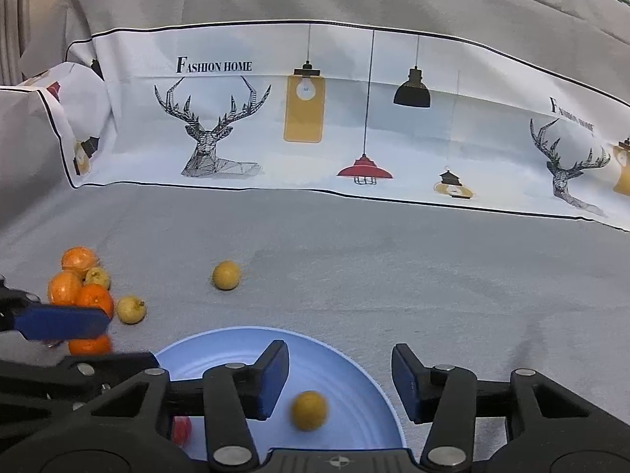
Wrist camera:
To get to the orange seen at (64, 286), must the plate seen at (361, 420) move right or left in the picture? Left
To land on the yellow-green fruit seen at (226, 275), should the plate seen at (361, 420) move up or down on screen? Up
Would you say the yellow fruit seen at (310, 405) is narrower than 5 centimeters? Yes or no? Yes
